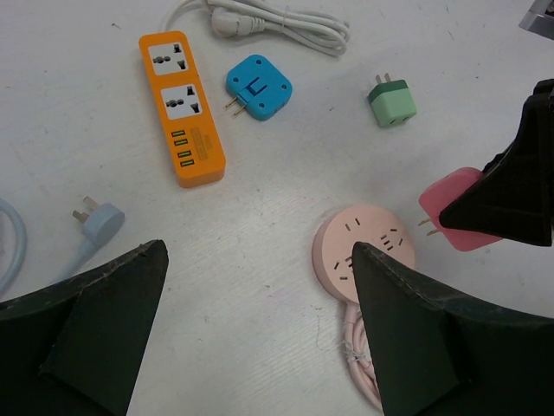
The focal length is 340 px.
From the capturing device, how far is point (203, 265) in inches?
13.12

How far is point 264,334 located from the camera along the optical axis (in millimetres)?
330

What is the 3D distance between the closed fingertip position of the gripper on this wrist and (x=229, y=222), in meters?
0.202

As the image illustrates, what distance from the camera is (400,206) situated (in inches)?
15.36

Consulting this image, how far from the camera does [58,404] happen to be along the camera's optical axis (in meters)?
0.080

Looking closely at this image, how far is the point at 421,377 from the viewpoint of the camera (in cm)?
8.0

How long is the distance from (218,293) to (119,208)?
12.7 centimetres

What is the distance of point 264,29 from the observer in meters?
0.390

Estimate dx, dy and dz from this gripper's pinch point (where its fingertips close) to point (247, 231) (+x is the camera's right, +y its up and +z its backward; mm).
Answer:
(-19, -4, -200)

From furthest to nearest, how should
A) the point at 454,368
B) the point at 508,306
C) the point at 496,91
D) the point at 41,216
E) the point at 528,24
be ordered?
the point at 496,91
the point at 508,306
the point at 41,216
the point at 528,24
the point at 454,368

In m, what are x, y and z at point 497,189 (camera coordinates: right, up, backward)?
(0.166, 0.016, -0.247)

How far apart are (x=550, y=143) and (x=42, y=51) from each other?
0.450 m

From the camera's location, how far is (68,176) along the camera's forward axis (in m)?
0.327

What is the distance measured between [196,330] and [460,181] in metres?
0.266

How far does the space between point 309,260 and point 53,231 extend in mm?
249

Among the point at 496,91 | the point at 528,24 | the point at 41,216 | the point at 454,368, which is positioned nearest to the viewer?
the point at 454,368

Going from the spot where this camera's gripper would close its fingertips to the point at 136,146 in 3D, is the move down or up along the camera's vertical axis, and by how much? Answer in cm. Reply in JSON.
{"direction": "up", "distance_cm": 8.2}

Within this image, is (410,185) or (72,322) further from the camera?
(410,185)

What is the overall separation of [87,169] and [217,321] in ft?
0.640

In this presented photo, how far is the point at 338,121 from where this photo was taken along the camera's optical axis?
0.399 m

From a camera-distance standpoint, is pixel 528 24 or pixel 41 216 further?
pixel 41 216

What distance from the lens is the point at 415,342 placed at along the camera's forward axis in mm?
84

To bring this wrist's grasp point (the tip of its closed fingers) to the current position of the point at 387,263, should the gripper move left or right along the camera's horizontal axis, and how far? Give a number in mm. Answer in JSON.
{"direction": "right", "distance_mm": 44}

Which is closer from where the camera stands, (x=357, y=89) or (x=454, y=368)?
(x=454, y=368)

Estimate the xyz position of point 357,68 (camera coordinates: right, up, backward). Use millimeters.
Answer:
(108, 177, -422)

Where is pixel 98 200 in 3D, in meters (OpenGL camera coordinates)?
(-0.167, 0.010, -0.328)

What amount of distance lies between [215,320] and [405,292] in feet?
0.867
